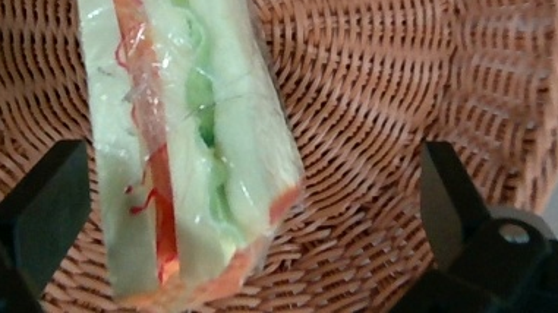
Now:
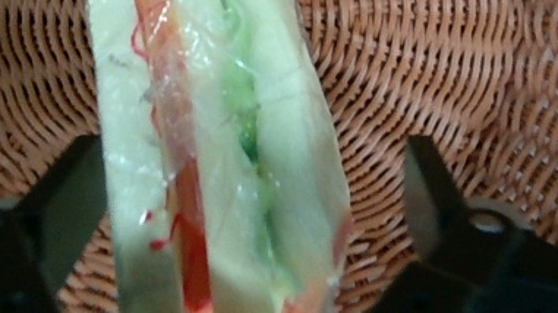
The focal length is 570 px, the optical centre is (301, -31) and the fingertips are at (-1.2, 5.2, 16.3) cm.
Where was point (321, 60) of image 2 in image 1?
[282, 69]
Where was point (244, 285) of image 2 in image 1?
[200, 238]
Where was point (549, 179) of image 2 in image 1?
[478, 166]
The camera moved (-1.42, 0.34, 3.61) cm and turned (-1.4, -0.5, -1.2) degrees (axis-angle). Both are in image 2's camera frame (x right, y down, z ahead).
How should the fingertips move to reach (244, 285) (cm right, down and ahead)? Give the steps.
Same point in image 1: (200, 238)
Lens distortion: small
Without the rotation = (200, 238) rotated by (1.4, 0.5, 1.2) degrees = (201, 219)
Parallax in y = 219 - 285 = -66 px
Pixels from centre = 219 - (-31) = 250 px
Depth = (focal length × move down - pixels from centre × move ahead) / parallax = (570 × 0.34 - 250 × 3.61) / (-66) = (193.8 - 902.5) / (-66) = -708.7 / (-66) = 10.7 cm
Right of the camera = (x - centre x) × depth / focal length = (244 - 301) × 10.7 / 570 = -1.1 cm
Down from the camera = (y - centre y) × depth / focal length = (285 - (-31)) × 10.7 / 570 = 5.9 cm
From the fingertips = (right, down, depth) - fingertips = (-1.1, 5.9, 10.7) - (-1.2, 5.2, 16.3) = (0.1, 0.7, -5.6) cm
If I closed now, would that point be between the fingertips? no
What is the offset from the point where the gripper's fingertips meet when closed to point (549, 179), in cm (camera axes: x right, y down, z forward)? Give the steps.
Same point in image 1: (478, 166)
Lens distortion: small
Without the rotation = (478, 166) rotated by (1.4, 0.5, 1.2) degrees = (478, 155)
Parallax in x = 478 - 549 = -71 px
Pixels from centre = 478 - 301 = 177 px
Depth = (focal length × move right - pixels from centre × move ahead) / parallax = (570 × (-1.42) - 177 × 3.61) / (-71) = (-809.4 - 638.97) / (-71) = -1448.37 / (-71) = 20.4 cm
Right of the camera ≈ 9.0 cm
Down from the camera ≈ 7.6 cm
From the fingertips = (right, down, depth) - fingertips = (9.0, 7.6, 20.4) - (-1.2, 5.2, 16.3) = (10.2, 2.4, 4.1) cm
If I closed now, would that point be between the fingertips? no
